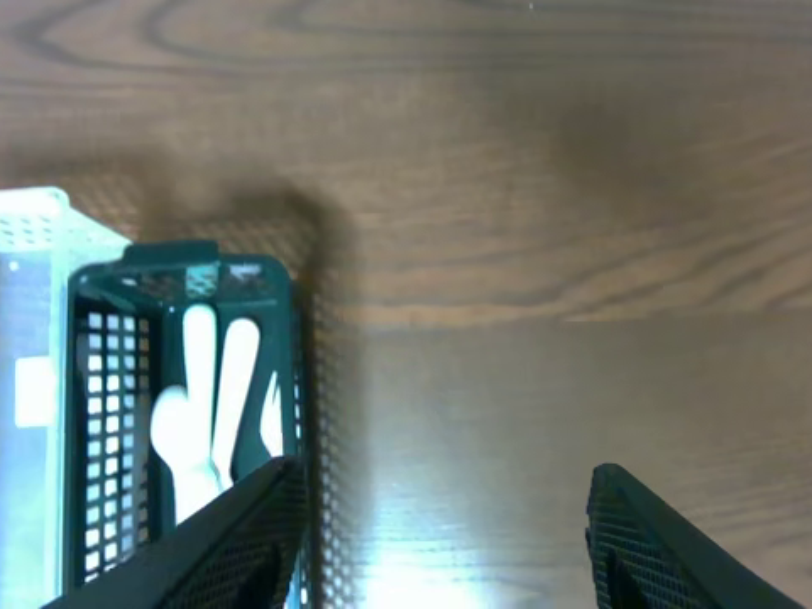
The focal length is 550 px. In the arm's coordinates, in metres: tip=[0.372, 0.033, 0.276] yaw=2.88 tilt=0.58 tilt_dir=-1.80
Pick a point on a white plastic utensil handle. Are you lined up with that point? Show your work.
White plastic utensil handle: at (242, 332)
Going straight down, the gripper lands at: (454, 416)
Gap right in the picture ≈ -0.144 m
Gap up in the picture ≈ 0.056 m
Picture right, in the arm's axes = (cos(yaw), sin(yaw)) = (cos(2.88), sin(2.88)) = (-0.966, 0.259)
Picture up, in the arm's axes = (-sin(yaw), cos(yaw)) = (-0.259, -0.966)
Move = gap right × picture right + gap up × picture up = -0.144 × (-0.966, 0.259) + 0.056 × (-0.259, -0.966) = (0.125, -0.091) m
Goal = tip + move = (0.372, 0.033) + (0.125, -0.091) = (0.497, -0.058) m
Length of the move = √(0.125² + (-0.091)²) = 0.155 m
Lined up (within 0.02 m)? 0.155 ≥ 0.02, so no
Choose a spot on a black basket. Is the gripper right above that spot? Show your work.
Black basket: at (134, 293)
Going straight down, the gripper lands at: (454, 416)
Gap right in the picture ≈ -0.198 m
Gap up in the picture ≈ 0.075 m
Picture right, in the arm's axes = (cos(yaw), sin(yaw)) = (cos(2.88), sin(2.88)) = (-0.966, 0.259)
Picture up, in the arm's axes = (-sin(yaw), cos(yaw)) = (-0.259, -0.966)
Move = gap right × picture right + gap up × picture up = -0.198 × (-0.966, 0.259) + 0.075 × (-0.259, -0.966) = (0.172, -0.124) m
Goal = tip + move = (0.372, 0.033) + (0.172, -0.124) = (0.544, -0.091) m
Length of the move = √(0.172² + (-0.124)²) = 0.212 m
Lined up (within 0.02 m)? 0.212 ≥ 0.02, so no
